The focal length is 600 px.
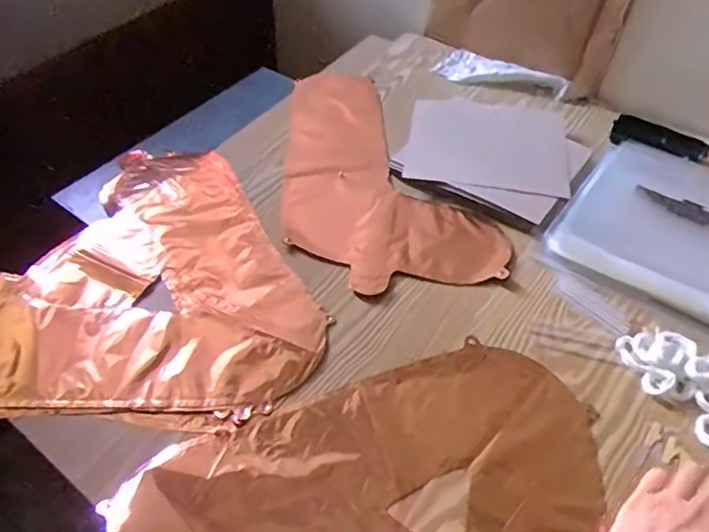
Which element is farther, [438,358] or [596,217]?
[596,217]

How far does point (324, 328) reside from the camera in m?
0.603

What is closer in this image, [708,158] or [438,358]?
[438,358]

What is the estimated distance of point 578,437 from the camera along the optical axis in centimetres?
53.6

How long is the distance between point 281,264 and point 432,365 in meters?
0.206

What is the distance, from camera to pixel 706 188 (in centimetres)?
72.5

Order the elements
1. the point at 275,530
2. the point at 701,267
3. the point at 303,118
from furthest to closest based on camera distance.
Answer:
the point at 303,118
the point at 701,267
the point at 275,530

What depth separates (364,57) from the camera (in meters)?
0.946

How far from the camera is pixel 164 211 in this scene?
71.8cm

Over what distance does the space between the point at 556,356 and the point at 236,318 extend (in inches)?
12.47

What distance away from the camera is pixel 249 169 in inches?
30.49

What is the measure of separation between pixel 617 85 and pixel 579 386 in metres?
0.481

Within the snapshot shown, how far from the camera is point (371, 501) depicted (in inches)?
19.06

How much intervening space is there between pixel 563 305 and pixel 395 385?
201 mm

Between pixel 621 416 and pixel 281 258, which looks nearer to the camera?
pixel 621 416

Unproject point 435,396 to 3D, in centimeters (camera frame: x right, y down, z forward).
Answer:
(7.3, 11.9, 55.5)

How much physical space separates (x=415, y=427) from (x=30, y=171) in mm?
546

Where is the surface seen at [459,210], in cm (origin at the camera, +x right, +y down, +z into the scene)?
(12.4, -6.6, 72.0)

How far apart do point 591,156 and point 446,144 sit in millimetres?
182

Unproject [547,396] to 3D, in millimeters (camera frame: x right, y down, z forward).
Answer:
(175, 119, 560)

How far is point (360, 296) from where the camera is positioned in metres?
0.633

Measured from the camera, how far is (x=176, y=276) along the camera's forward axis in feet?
2.102

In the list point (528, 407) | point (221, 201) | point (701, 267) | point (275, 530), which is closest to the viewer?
point (275, 530)
